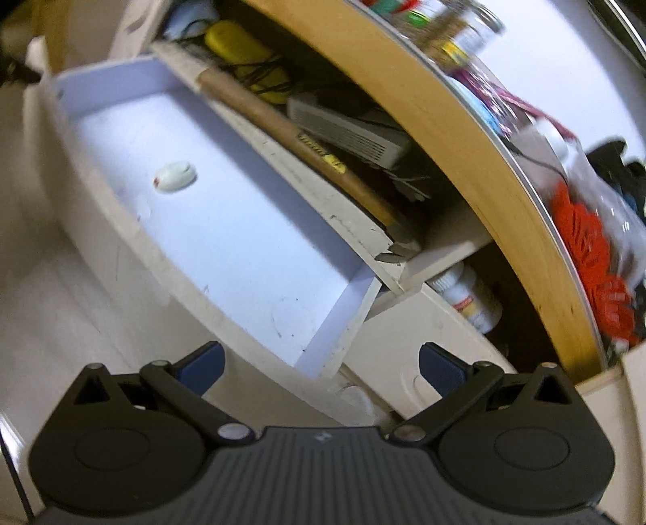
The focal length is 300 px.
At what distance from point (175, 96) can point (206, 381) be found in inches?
14.53

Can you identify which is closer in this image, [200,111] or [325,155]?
[325,155]

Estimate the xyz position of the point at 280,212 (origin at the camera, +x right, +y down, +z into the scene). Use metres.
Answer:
(-0.047, -0.066, 0.330)

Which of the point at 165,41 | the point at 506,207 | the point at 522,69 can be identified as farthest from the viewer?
the point at 522,69

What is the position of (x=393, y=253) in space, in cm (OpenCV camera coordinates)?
(6.5, -1.6, 26.4)

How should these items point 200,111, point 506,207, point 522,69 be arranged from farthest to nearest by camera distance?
point 522,69
point 200,111
point 506,207

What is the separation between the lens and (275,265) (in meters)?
0.292

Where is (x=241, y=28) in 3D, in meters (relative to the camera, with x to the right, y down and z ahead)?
(-0.088, -0.267, 0.238)

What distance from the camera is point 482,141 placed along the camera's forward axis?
154mm

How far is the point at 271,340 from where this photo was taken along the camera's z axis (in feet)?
0.819

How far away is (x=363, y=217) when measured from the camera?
26.3 centimetres

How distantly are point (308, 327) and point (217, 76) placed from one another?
254mm

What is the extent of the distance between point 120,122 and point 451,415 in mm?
365

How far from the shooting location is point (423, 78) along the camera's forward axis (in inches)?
5.90

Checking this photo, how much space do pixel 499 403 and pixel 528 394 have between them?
0.016 meters

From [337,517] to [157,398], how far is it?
0.060 m

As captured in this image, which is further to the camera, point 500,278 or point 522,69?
point 522,69

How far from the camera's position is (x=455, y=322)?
0.220 metres

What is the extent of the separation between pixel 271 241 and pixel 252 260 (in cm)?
3.7

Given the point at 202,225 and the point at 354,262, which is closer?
the point at 202,225

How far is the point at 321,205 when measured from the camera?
24.2cm

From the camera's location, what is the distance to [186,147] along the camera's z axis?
0.938 ft

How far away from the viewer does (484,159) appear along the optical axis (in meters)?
0.160
